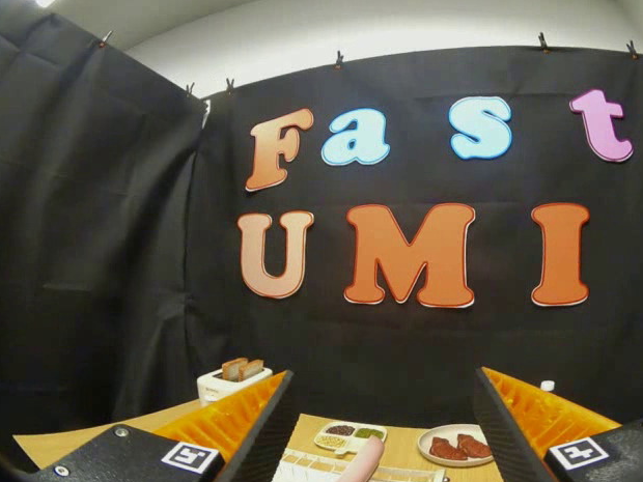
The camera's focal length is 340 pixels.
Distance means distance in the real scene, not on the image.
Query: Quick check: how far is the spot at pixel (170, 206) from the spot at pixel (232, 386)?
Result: 77.1 cm
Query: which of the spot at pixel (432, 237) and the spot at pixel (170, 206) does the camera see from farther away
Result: the spot at pixel (170, 206)
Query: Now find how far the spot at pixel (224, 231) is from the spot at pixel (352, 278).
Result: 48.7 cm
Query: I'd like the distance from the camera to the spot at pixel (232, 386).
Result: 63.3 cm
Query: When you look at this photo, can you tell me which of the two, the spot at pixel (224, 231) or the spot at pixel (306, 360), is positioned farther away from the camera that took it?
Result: the spot at pixel (224, 231)
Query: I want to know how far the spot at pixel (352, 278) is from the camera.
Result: 88.4 cm
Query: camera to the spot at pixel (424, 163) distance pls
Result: 85.6 cm
